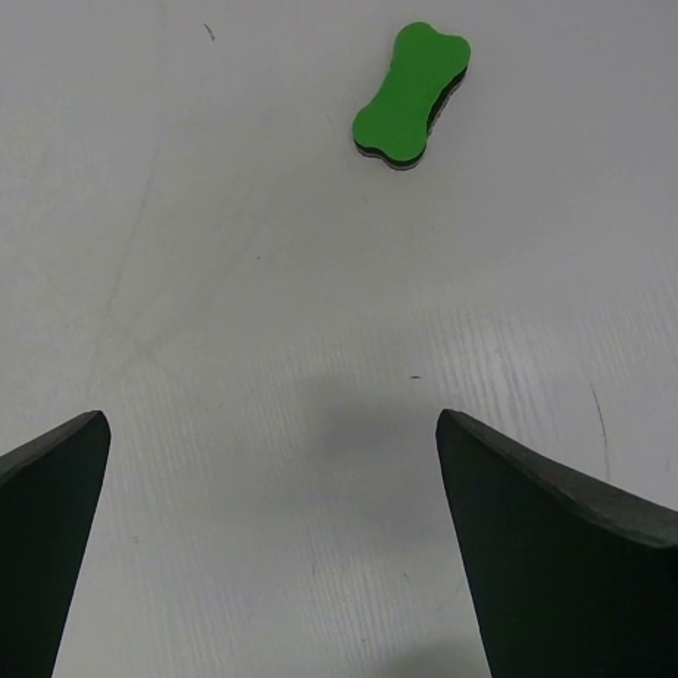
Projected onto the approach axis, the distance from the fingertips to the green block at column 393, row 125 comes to 20.7 cm.
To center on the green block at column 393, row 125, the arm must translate right.
